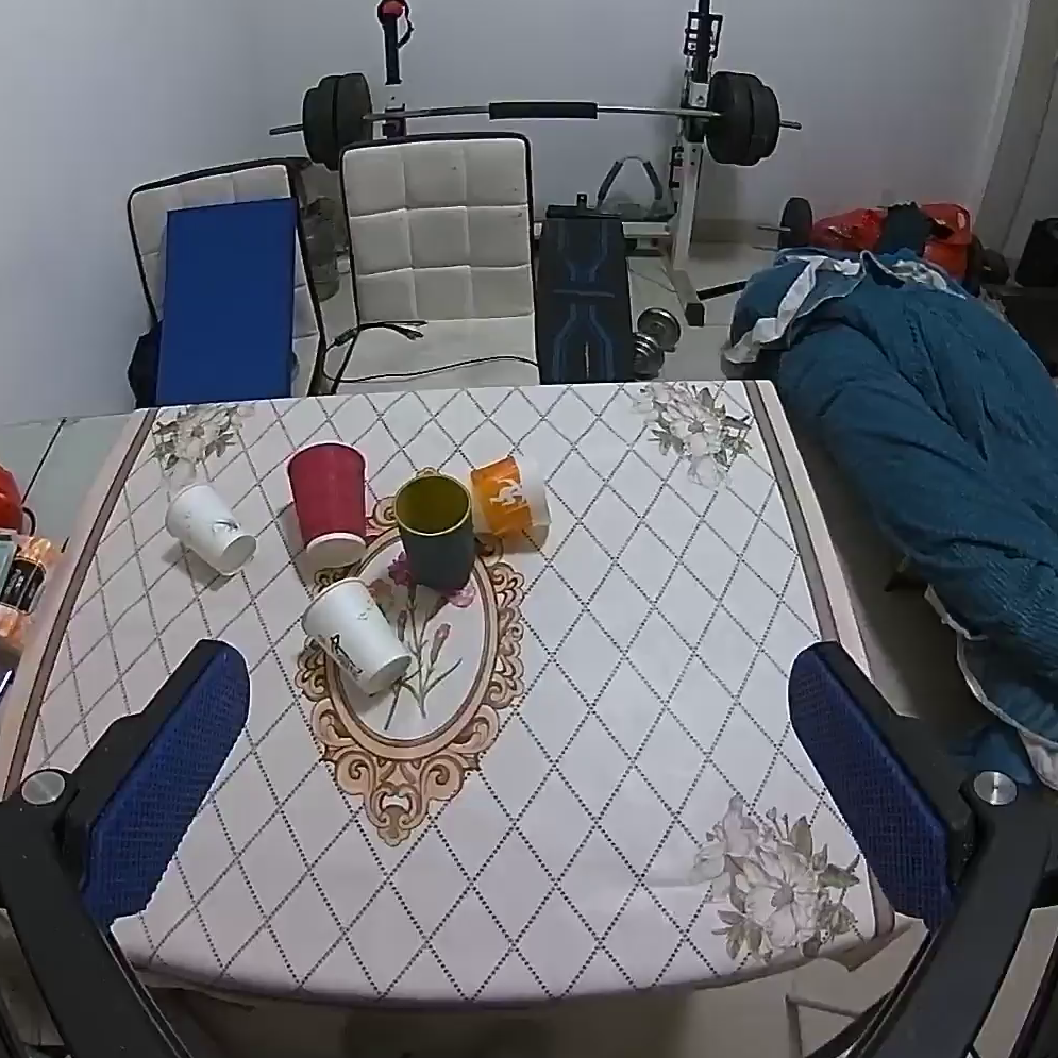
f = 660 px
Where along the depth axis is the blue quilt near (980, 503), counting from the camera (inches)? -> 41.9 in.
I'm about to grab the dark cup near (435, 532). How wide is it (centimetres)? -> 6.4 cm.
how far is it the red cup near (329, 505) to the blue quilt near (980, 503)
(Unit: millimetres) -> 1193 mm.
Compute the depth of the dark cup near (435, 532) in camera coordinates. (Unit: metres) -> 0.615 m.
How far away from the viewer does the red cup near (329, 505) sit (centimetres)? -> 63.0 cm.
